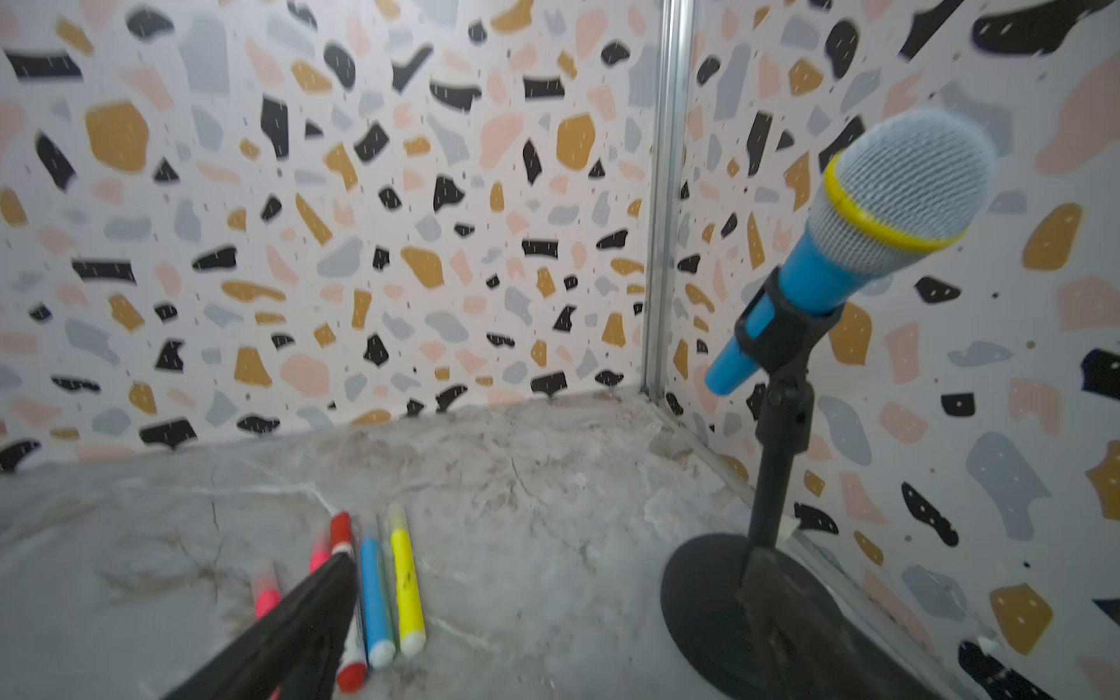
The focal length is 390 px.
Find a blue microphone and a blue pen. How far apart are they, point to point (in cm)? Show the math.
Blue microphone: at (904, 193), depth ≈ 13.6 cm
Blue pen: at (379, 628), depth ≈ 25.1 cm
Offset across the image ≈ 31.9 cm
Depth offset = 25.1 - 13.6 = 11.5 cm
Distance = √(offset across the image² + depth offset²) = √(31.9² + 11.5²) = 33.9 cm
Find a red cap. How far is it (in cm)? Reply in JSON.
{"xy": [352, 676], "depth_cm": 22.9}
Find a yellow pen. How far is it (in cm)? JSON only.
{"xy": [410, 613], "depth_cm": 25.9}
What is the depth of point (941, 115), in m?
0.135
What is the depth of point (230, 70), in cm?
41.8
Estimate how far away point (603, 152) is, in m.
0.536
